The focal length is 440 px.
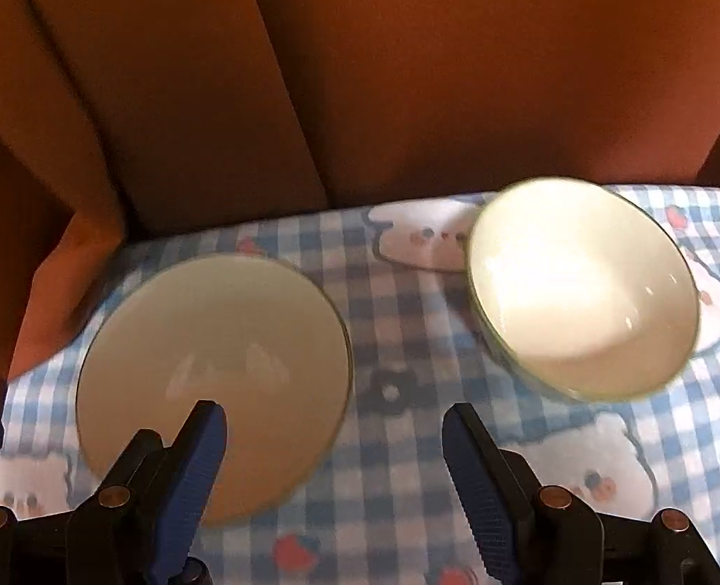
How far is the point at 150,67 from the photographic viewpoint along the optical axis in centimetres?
16.4

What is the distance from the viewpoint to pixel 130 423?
0.17 metres

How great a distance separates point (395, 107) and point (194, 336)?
0.17m

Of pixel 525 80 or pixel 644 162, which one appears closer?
pixel 525 80

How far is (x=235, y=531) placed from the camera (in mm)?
187

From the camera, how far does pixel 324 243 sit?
281 mm

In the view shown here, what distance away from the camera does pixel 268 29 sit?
17.7 cm

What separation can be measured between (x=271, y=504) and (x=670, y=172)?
377 mm

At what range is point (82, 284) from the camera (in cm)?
22.8

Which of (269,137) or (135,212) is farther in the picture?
(135,212)

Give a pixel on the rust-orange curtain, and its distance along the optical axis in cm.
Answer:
(337,29), 18.4 cm

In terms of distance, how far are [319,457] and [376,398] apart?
84 mm

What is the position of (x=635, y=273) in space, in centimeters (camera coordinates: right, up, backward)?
(15.1, 1.1, -20.3)

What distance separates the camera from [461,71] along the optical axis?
0.21 metres

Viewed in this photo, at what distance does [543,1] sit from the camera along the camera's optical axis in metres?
0.17

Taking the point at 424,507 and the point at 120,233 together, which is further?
the point at 120,233

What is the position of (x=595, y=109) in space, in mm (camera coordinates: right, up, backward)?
(157, 120, -238)

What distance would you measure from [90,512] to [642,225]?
253 millimetres
